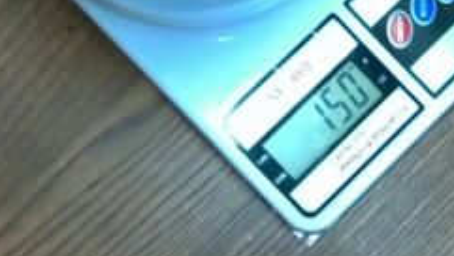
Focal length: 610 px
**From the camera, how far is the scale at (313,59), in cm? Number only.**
25.5

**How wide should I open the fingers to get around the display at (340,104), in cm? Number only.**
2.1

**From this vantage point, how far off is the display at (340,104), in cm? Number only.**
25.5

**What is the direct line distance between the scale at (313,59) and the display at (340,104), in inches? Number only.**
0.9

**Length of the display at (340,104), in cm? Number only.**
5.2

